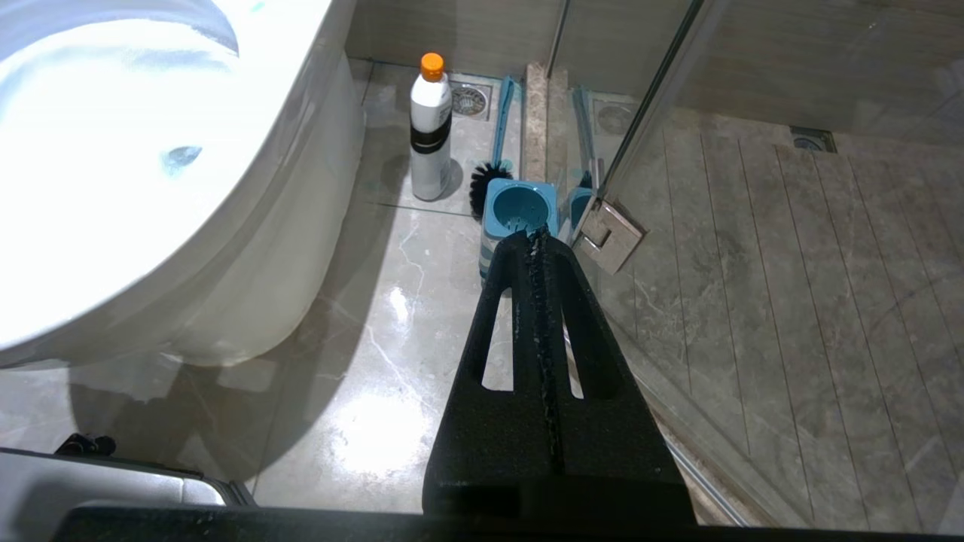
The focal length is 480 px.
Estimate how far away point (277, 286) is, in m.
0.64
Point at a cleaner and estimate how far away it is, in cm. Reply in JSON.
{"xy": [430, 164], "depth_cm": 79.4}
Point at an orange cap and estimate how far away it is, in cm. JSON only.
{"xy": [433, 65], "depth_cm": 66.8}
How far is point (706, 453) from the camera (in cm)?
67.8
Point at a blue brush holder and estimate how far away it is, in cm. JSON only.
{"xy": [520, 200], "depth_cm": 72.2}
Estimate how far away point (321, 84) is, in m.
0.50
